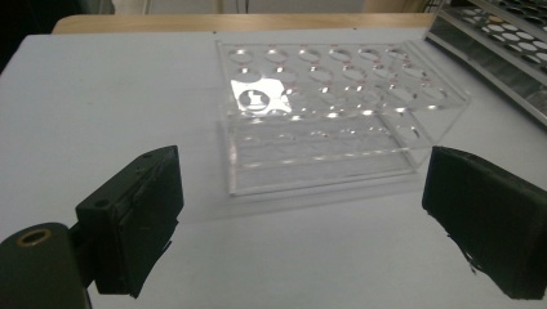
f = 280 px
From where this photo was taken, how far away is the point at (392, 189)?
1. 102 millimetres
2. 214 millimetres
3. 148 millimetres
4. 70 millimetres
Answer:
2
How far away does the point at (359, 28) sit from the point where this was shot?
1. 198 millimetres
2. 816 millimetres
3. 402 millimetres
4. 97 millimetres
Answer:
3
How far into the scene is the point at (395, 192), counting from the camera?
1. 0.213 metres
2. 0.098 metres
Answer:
1
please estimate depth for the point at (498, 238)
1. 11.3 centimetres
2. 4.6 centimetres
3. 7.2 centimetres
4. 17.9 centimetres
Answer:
3
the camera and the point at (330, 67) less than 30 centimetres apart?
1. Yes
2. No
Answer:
1
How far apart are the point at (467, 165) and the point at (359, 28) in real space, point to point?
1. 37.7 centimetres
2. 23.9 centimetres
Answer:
1
